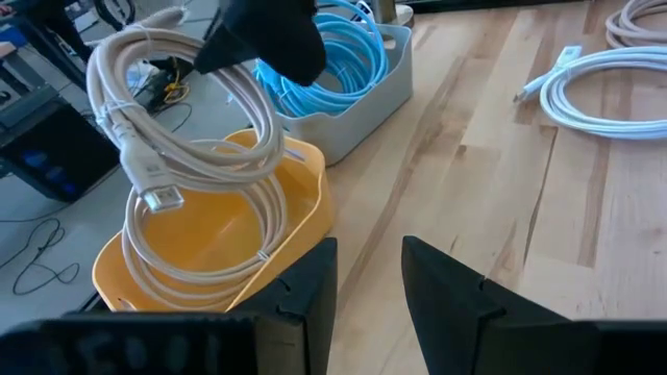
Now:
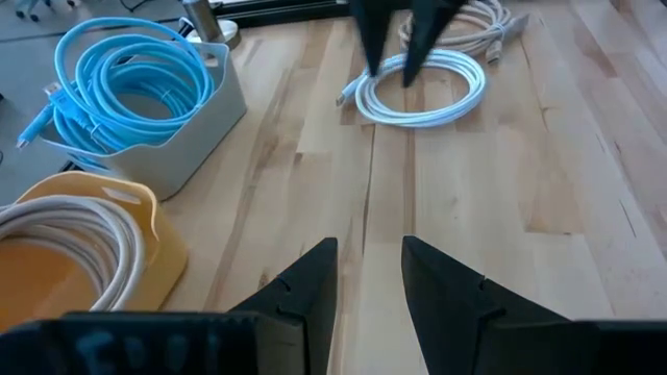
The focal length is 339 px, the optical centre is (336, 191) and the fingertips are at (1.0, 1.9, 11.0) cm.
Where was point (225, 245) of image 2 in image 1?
[376, 221]
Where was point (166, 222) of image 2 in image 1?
[326, 186]
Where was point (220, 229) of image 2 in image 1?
[373, 204]
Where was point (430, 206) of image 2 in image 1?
[622, 232]
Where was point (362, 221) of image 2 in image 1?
[527, 229]
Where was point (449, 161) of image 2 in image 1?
[657, 185]
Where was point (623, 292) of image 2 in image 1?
out of view
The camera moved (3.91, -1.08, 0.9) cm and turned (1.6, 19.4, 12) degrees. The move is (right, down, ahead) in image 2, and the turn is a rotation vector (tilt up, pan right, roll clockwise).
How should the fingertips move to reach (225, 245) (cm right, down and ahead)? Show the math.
Match in image 1: (376, 221)
Lens distortion: small
Without the rotation = (376, 221) rotated by (-1.6, -19.4, -12) degrees = (267, 234)
Disparity in x = 267 - 225 = 42 px
Pixels from centre = 267 - 336 = -69 px
Depth = (focal length * move right - pixels from centre * move ahead) / disparity = (339 * 3.91 - (-69) * 0.9) / 42 = (1325.49 - (-62.1)) / 42 = 1387.59 / 42 = 33.0 cm
Right of the camera = (x - centre x) * depth / focal length = (225 - 336) * 33.0 / 339 = -10.8 cm
Down from the camera = (y - centre y) * depth / focal length = (245 - 191) * 33.0 / 339 = 5.3 cm
From the fingertips = (right, down, depth) - fingertips = (-10.8, 5.3, 33.0) - (1.0, 1.9, 11.0) = (-11.8, 3.4, 22.0) cm
Between the fingers? no
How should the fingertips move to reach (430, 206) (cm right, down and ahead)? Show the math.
Match in image 1: (622, 232)
Lens distortion: small
Without the rotation = (622, 232) rotated by (-1.6, -19.4, -12) degrees = (468, 194)
Disparity in x = 468 - 430 = 38 px
Pixels from centre = 468 - 336 = 132 px
Depth = (focal length * move right - pixels from centre * move ahead) / disparity = (339 * 3.91 - 132 * 0.9) / 38 = (1325.49 - 118.8) / 38 = 1206.69 / 38 = 31.8 cm
Right of the camera = (x - centre x) * depth / focal length = (430 - 336) * 31.8 / 339 = 8.8 cm
Down from the camera = (y - centre y) * depth / focal length = (206 - 191) * 31.8 / 339 = 1.4 cm
From the fingertips = (right, down, depth) - fingertips = (8.8, 1.4, 31.8) - (1.0, 1.9, 11.0) = (7.8, -0.5, 20.8) cm
Between the fingers? no
